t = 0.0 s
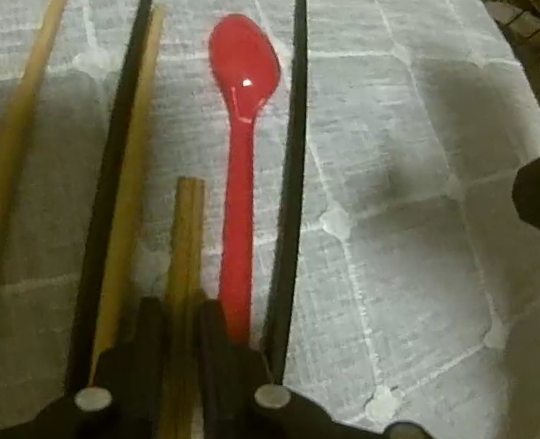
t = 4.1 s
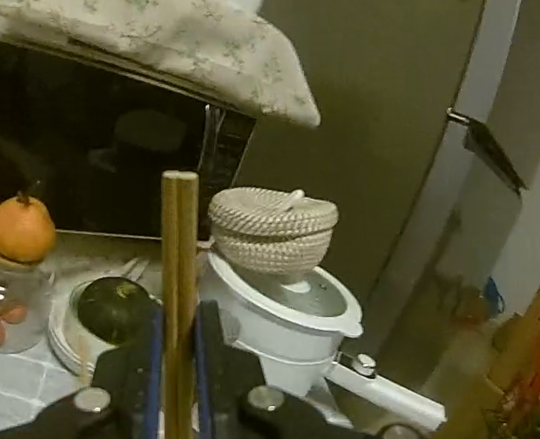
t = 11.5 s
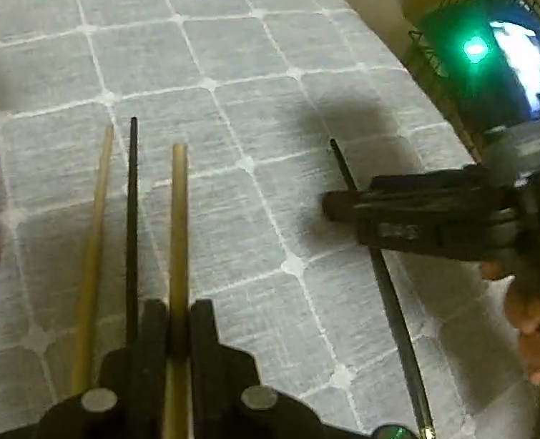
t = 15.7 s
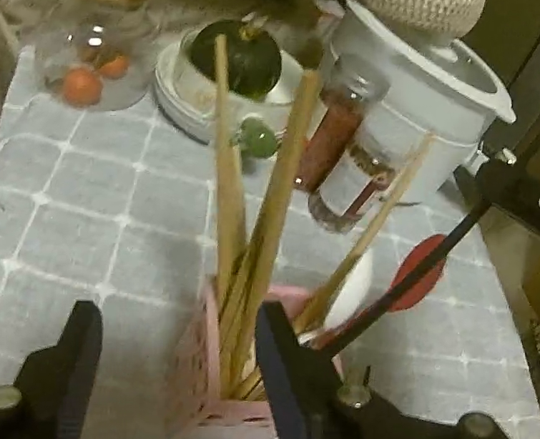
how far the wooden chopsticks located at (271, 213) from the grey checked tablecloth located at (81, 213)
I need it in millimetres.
about 210 millimetres
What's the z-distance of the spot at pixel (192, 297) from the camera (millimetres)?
about 333 millimetres
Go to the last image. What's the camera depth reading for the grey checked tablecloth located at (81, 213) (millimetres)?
about 336 millimetres
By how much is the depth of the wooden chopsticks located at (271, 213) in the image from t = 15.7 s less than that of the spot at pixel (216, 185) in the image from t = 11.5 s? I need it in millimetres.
66 millimetres
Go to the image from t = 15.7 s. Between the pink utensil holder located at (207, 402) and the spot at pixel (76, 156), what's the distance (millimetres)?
about 272 millimetres
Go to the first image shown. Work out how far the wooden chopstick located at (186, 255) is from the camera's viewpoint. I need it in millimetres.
about 128 millimetres
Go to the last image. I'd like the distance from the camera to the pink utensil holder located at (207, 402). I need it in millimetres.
about 197 millimetres
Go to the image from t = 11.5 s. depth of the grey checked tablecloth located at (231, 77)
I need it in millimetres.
about 304 millimetres
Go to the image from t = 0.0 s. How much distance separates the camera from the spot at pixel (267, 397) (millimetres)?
about 78 millimetres
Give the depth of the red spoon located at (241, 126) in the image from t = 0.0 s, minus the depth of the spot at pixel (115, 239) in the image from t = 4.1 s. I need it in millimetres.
-540 millimetres
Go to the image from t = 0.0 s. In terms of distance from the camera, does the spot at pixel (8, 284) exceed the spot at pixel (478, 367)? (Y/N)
N
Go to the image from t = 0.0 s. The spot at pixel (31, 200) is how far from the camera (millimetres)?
about 114 millimetres
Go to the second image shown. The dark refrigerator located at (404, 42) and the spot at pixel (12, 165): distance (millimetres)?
about 697 millimetres
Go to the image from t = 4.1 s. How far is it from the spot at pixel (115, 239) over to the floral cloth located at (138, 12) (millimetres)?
about 369 millimetres
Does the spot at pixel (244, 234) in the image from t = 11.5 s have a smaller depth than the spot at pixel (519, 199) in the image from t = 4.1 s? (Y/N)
Y
